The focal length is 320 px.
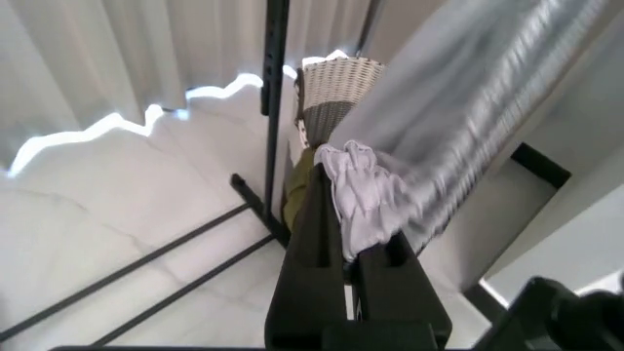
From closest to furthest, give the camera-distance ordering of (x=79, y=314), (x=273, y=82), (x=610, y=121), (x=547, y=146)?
1. (x=273, y=82)
2. (x=79, y=314)
3. (x=610, y=121)
4. (x=547, y=146)

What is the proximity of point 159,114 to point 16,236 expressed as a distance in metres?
0.608

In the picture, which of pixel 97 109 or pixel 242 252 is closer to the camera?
pixel 242 252

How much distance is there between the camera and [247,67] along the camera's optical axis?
4.724 ft

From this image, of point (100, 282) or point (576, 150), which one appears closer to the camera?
point (100, 282)

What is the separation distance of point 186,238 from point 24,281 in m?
0.401

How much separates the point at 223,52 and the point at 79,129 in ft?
1.978

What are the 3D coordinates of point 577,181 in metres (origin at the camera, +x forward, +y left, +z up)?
(1.026, -0.878, -0.014)

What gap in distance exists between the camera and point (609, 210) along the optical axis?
59.2 centimetres

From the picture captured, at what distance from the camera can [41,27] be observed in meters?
0.871

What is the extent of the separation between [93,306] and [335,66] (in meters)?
0.899

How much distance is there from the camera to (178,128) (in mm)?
1242

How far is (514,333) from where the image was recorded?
43.8 centimetres

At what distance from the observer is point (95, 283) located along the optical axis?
0.833m

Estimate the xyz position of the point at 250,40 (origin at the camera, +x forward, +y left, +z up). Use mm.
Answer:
(1340, 253, 582)

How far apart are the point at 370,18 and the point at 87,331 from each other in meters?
1.645

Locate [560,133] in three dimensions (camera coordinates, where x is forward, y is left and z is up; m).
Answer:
(1.247, -0.996, 0.177)

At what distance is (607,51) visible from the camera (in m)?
1.047

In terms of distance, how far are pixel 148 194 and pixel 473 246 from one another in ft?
3.635

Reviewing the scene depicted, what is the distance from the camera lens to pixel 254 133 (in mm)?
1292

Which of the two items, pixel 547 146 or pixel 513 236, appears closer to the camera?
pixel 513 236

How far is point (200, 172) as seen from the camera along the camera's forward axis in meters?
1.123

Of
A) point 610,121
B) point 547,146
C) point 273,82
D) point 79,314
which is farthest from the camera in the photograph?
point 547,146
